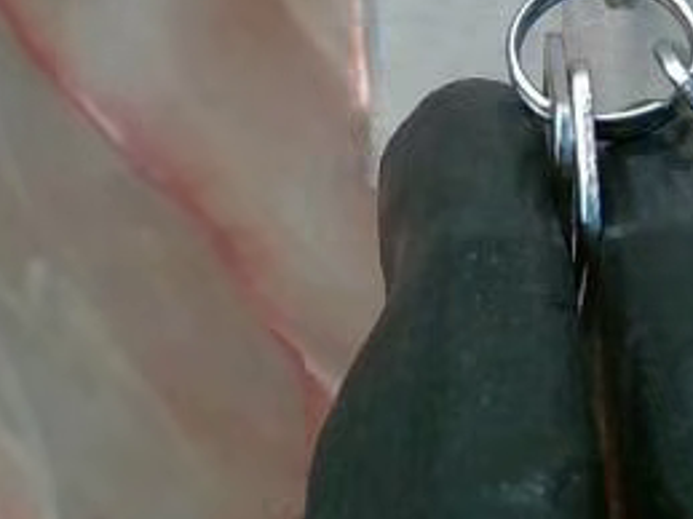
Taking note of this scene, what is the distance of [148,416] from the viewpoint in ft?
0.723

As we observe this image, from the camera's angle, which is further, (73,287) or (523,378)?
(73,287)

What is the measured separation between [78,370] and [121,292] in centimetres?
2.6

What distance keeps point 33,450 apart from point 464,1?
0.156 meters

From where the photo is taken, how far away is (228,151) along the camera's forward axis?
0.183 meters

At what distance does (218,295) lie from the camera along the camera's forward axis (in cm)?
19.6

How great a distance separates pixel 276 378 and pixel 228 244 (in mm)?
24

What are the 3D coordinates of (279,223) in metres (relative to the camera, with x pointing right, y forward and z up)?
(-0.011, 0.180, 0.006)

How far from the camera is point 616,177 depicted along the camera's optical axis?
0.289 feet

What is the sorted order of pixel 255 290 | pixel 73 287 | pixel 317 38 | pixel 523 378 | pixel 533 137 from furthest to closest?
pixel 73 287
pixel 255 290
pixel 317 38
pixel 533 137
pixel 523 378

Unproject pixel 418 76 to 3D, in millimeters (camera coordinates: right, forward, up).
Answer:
(10, 152, 26)

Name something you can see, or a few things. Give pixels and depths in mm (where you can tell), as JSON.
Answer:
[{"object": "keys", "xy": [579, 140], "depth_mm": 91}, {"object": "ring", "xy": [606, 49]}]

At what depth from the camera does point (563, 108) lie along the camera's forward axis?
0.097 metres

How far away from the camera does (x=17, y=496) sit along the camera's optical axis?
0.263 meters

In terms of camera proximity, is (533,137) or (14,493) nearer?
(533,137)

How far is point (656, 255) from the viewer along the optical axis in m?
0.070

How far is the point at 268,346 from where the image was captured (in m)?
0.192
